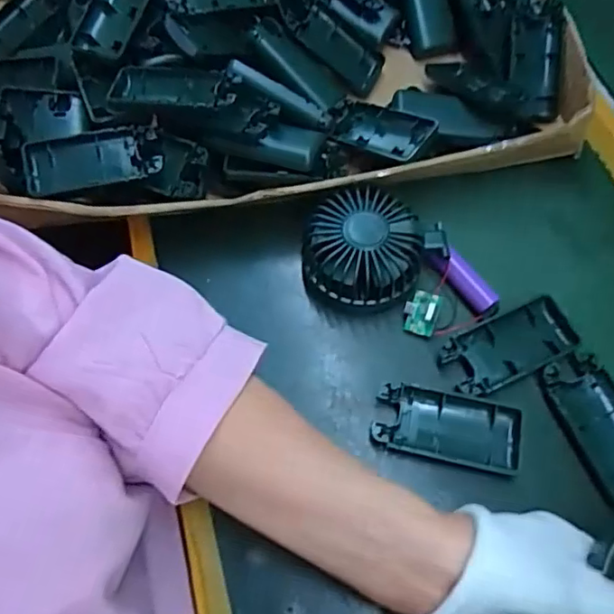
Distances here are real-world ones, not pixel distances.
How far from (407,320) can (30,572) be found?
10.91 inches

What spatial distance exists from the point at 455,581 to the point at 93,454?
7.19 inches

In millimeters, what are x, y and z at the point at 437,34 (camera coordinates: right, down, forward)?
(117, -245, 519)

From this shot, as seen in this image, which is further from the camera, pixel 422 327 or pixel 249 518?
pixel 422 327

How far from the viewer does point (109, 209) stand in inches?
16.10

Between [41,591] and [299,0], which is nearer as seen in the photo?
[41,591]

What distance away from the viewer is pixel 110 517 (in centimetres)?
27.8

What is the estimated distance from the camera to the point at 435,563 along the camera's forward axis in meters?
0.272

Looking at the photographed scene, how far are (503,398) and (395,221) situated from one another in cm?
13.9

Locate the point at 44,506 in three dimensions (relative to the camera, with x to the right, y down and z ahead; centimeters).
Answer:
(-11.2, 8.5, 24.8)

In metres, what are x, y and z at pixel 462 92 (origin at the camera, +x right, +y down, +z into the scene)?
(0.126, -0.174, 0.468)

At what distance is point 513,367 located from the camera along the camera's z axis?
396 millimetres

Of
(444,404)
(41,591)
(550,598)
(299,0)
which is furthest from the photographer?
(299,0)

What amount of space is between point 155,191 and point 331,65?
0.196 metres

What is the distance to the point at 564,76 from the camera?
0.485m

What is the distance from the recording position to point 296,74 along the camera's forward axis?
471 millimetres

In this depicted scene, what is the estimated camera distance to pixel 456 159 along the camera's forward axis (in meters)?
0.426

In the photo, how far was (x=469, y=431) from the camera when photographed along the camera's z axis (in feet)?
1.259

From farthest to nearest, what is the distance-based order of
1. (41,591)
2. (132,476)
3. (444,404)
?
(444,404) → (132,476) → (41,591)

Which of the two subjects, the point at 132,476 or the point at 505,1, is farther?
the point at 505,1

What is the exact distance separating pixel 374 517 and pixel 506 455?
138 millimetres

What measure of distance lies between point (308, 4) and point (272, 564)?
42.8cm

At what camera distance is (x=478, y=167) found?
1.489 feet
